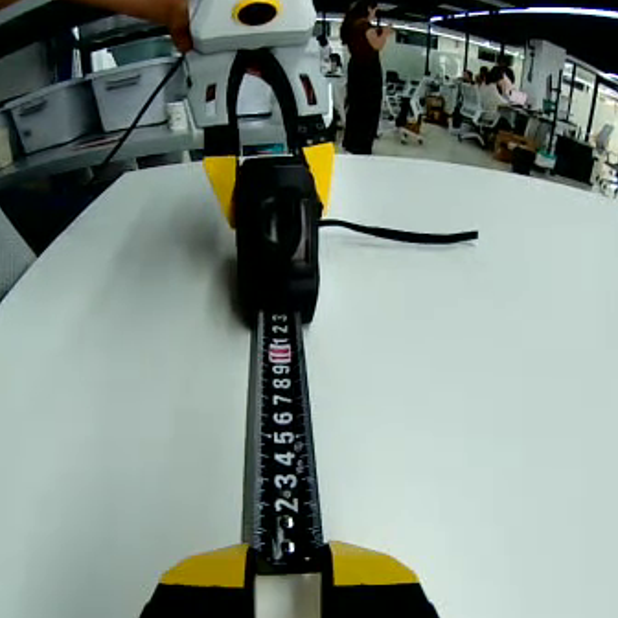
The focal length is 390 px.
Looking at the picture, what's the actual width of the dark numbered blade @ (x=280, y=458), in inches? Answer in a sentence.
The span of the dark numbered blade @ (x=280, y=458) from edge to edge is 1.0 inches.

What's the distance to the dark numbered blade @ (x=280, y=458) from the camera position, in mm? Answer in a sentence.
From where the picture was taken, the dark numbered blade @ (x=280, y=458) is about 148 millimetres away.

